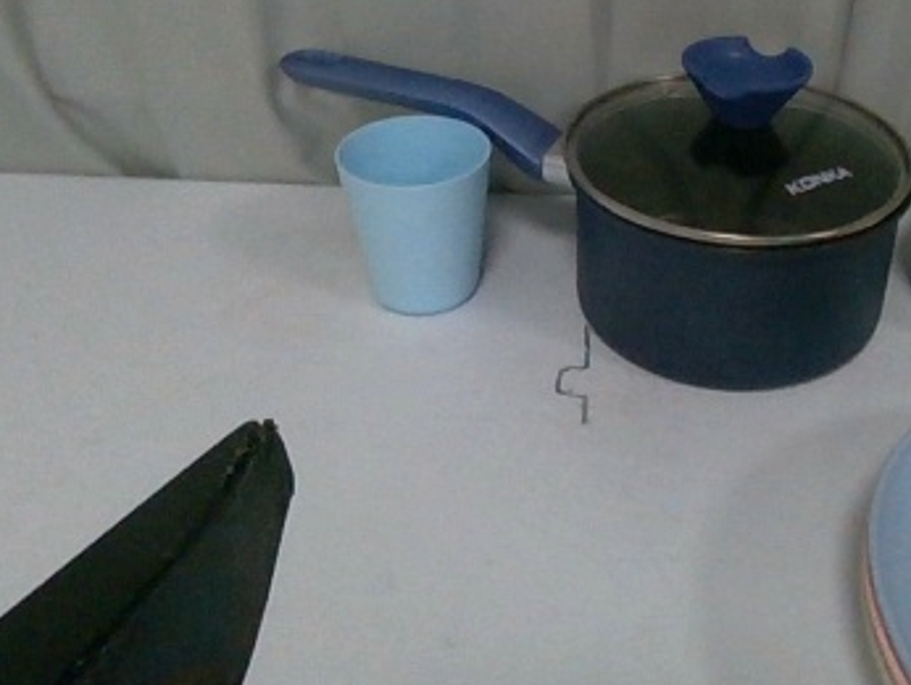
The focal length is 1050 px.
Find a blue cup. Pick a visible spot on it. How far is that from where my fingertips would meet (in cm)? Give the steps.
Where the fingertips would meet: at (692, 432), depth ≈ 10.2 cm
Blue cup: at (404, 154), depth ≈ 55.4 cm
Ahead = object depth - fingertip depth = 55.4 - 10.2 = 45.2 cm
Right of the fingertips ≈ -11.2 cm
Down from the fingertips ≈ -5.1 cm
Total distance = sqrt(ahead^2 + right^2 + down^2) = sqrt(45.2^2 + (-11.2)^2 + (-5.1)^2) = 46.8 cm
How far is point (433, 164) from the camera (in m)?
0.56
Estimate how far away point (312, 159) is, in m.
0.64
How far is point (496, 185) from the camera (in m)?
0.66
